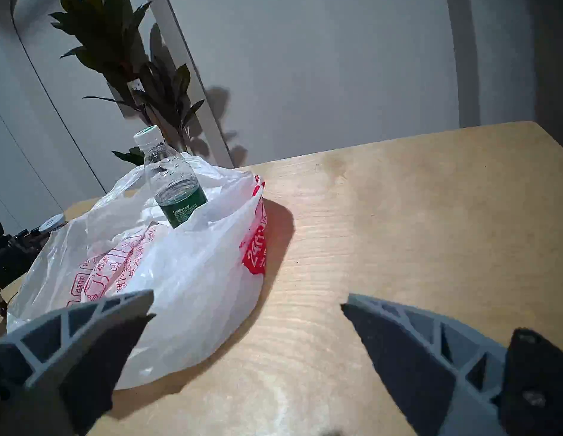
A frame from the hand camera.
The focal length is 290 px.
In this image, the depth of the bag at <194, 282> is roughly 0.27 meters.
Depth-wise, of the spot at pixel <351, 233> and the spot at pixel <167, 21>, the nearer is the spot at pixel <351, 233>.
Comparing the spot at pixel <202, 405> and the spot at pixel <418, 65>, the more distant object is the spot at pixel <418, 65>.
The range from the camera to the spot at pixel <10, 151> is 2.02 meters.
The spot at pixel <238, 154> sits 1.89 meters from the camera.
In the real scene, the spot at pixel <44, 146> and the bag at <194, 282> are separated by 2.60 meters, point to point.
